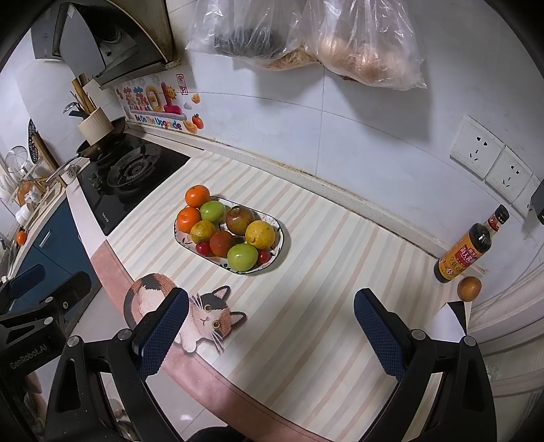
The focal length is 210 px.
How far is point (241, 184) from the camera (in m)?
0.58
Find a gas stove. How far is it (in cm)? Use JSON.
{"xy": [116, 181], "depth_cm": 61.6}
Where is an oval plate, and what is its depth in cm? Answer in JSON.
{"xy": [184, 238], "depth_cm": 47.5}
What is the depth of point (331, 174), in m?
0.48
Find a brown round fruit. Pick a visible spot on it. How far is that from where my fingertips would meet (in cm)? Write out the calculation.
Where the fingertips would meet: pixel (272, 289), depth ≈ 12.9 cm
Brown round fruit: pixel (221, 241), depth ≈ 41.5 cm
Forward = object depth - fingertip depth = 41.5 - 12.9 = 28.6 cm
Right of the fingertips ≈ -9.9 cm
Down from the fingertips ≈ -1.6 cm
Total distance = sqrt(forward^2 + right^2 + down^2) = sqrt(28.6^2 + (-9.9)^2 + (-1.6)^2) = 30.3 cm
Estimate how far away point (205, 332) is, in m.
0.37
